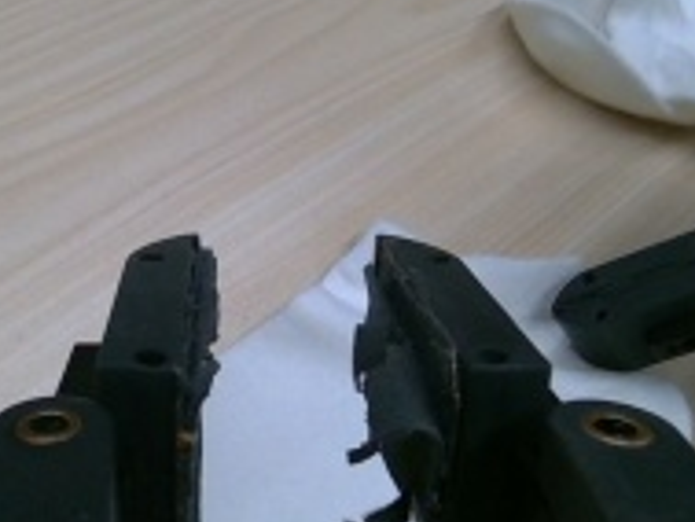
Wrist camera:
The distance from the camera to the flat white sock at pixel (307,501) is 0.180 m.
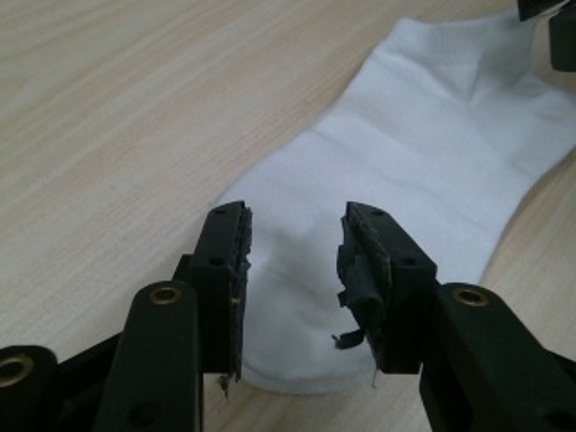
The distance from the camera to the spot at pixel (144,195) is 0.142 m.
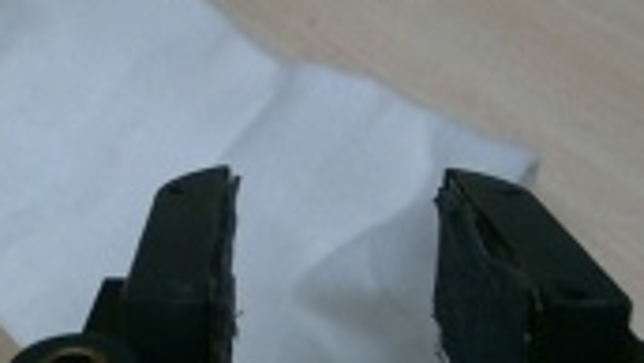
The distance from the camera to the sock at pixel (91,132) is 0.174 m.
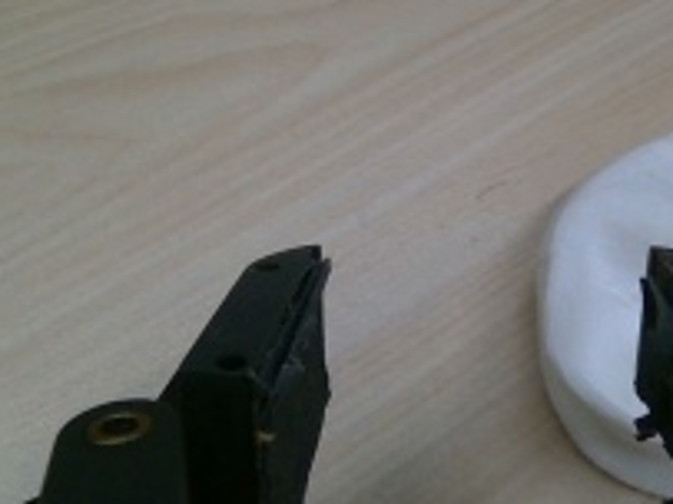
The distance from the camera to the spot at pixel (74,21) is 0.191 m.
